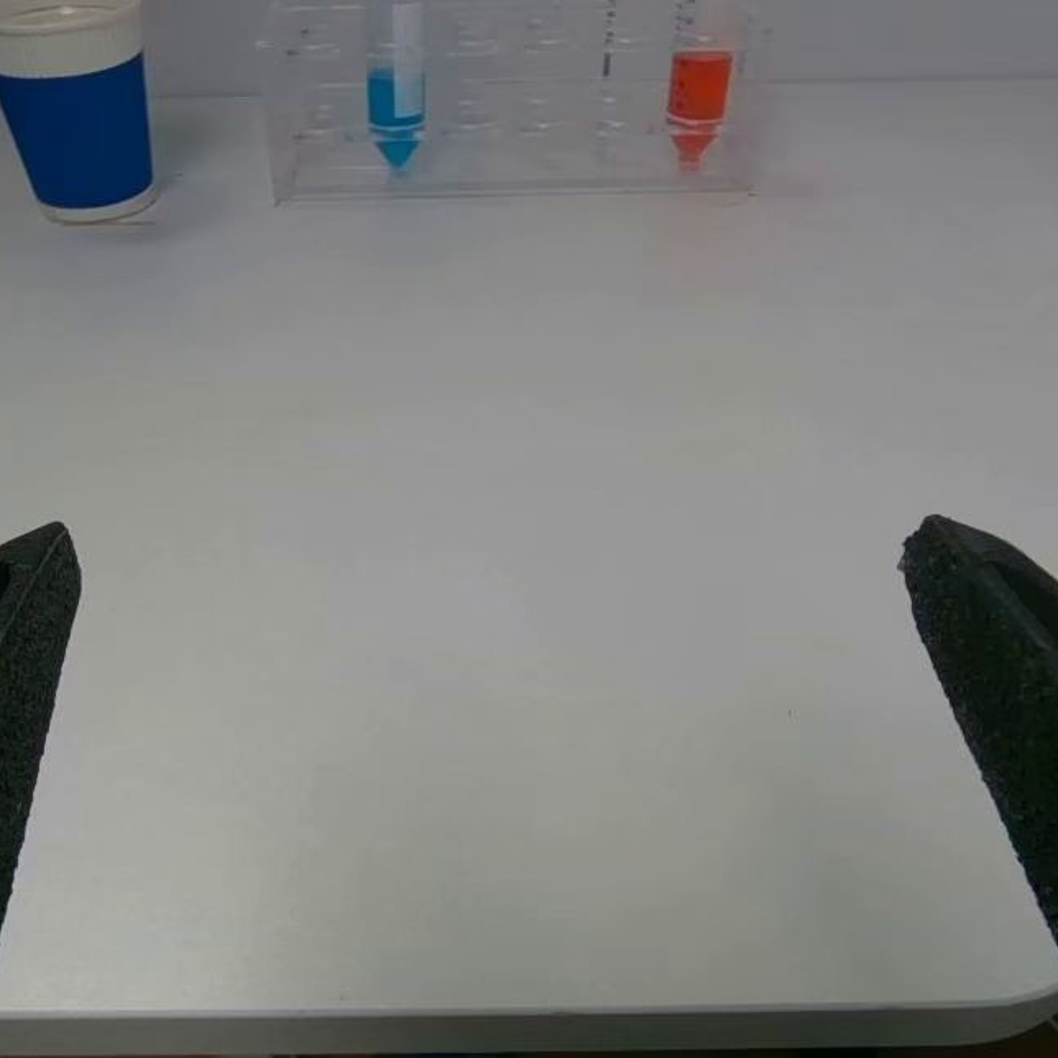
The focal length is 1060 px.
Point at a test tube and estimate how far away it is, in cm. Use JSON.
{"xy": [406, 76], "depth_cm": 50.4}
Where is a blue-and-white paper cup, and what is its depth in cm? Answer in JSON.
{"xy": [92, 158], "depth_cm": 50.2}
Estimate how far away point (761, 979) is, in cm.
21.6
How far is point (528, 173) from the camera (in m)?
0.54
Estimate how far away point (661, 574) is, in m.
0.31
